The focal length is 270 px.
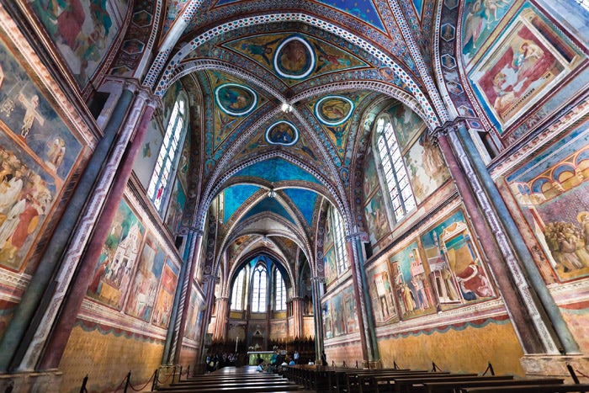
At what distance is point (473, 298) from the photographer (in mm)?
7211

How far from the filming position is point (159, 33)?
783 centimetres

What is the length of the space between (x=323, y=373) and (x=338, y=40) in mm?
11826

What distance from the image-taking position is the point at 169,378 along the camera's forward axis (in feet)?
33.0

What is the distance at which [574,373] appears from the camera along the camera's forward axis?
14.3 feet

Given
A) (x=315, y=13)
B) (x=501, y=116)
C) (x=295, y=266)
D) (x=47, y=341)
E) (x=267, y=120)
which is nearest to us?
(x=47, y=341)

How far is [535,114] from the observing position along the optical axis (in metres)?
6.34

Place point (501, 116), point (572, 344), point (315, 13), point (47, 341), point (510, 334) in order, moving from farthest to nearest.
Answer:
point (315, 13) → point (501, 116) → point (510, 334) → point (572, 344) → point (47, 341)

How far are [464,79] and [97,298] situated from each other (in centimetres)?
1171

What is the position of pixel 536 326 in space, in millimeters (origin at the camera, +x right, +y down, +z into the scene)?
(4790, 2566, 5375)

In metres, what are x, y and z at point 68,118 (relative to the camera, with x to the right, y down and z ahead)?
(-4.03, -1.40, 4.84)

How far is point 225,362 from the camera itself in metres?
24.8

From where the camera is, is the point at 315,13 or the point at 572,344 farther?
the point at 315,13

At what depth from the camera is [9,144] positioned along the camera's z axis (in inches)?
148

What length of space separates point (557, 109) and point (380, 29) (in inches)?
254

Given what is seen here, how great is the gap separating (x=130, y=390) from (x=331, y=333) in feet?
42.5

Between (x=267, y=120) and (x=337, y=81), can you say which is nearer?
(x=337, y=81)

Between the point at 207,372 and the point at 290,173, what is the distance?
15.4 m

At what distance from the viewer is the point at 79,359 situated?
542 centimetres

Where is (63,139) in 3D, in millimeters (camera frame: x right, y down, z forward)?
(-4051, -1004, 4762)

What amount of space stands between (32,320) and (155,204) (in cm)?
563

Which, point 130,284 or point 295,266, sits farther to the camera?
point 295,266

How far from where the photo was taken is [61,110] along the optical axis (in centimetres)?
471
